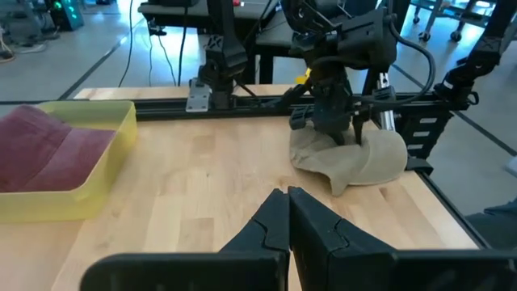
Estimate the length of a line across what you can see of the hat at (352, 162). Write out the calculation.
Physical size ≈ 20.9 cm
Opposite edges: (290, 159), (406, 165)
Apparent size = √((406 - 290)² + (165 - 159)²) = 116 px
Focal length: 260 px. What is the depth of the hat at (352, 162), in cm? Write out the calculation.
Distance from the camera = focal length · physical size / apparent size = 260 · 20.9 / 116 = 46.8 cm
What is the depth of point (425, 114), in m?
0.673
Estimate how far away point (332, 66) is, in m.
0.399
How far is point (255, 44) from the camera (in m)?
0.930
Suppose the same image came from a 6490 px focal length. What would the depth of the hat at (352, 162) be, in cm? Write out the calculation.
Distance from the camera = focal length · physical size / apparent size = 6490 · 20.9 / 116 = 1169.3 cm
